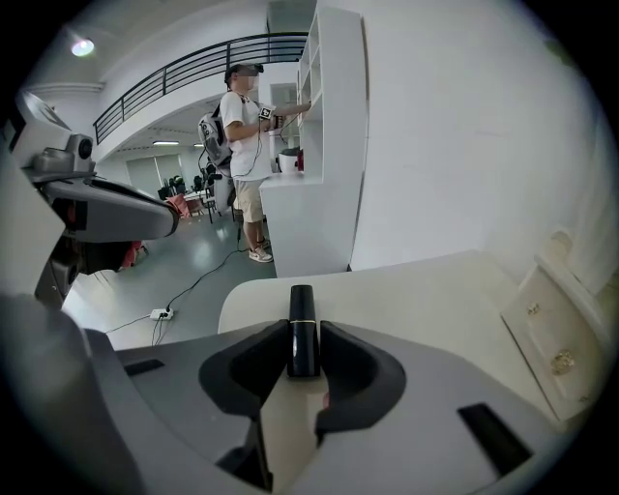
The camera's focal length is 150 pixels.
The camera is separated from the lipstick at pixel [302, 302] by 0.118m.
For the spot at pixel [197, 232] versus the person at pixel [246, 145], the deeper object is the spot at pixel [197, 232].
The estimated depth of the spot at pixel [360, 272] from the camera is 0.169m.
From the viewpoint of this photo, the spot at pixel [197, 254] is 1.539m away.
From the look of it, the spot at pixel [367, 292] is 0.144m from the camera.
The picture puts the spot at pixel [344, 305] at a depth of 0.133m.
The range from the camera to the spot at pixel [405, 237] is 0.498m.
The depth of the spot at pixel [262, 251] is 1.417m.
